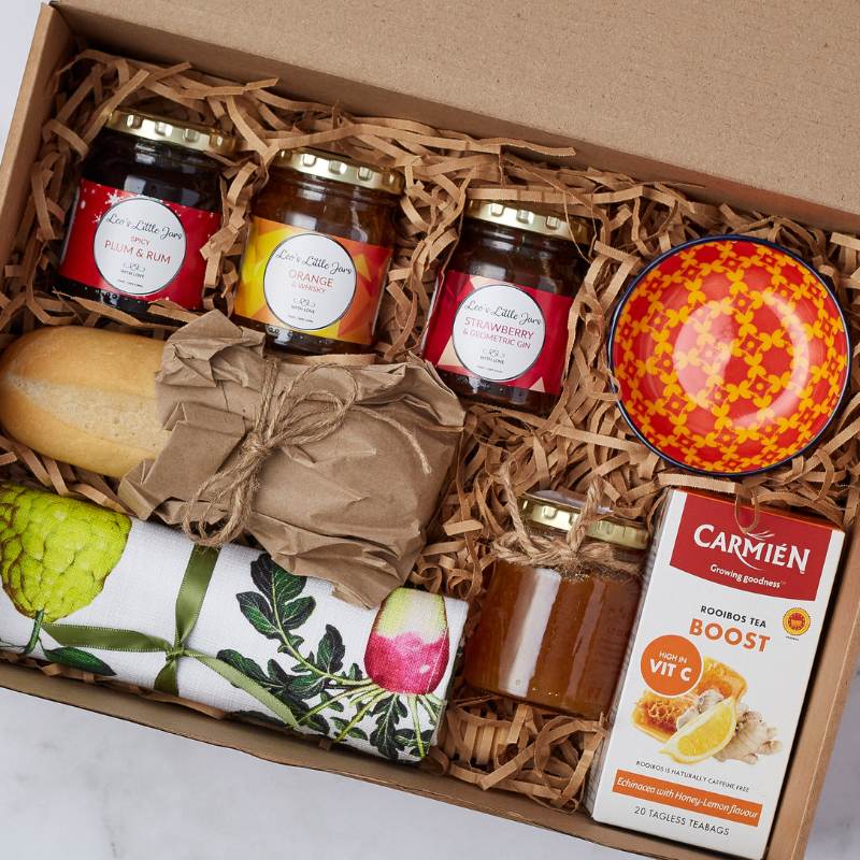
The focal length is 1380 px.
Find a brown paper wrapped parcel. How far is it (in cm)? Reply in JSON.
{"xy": [316, 463], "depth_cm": 62.1}
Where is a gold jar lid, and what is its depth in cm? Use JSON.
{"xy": [340, 169], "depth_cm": 62.4}
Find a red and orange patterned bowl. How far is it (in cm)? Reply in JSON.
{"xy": [730, 356], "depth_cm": 66.8}
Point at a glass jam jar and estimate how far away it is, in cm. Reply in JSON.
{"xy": [559, 618], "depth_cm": 63.1}
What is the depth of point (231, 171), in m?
0.660
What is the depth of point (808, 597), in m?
0.632
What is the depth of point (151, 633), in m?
0.630
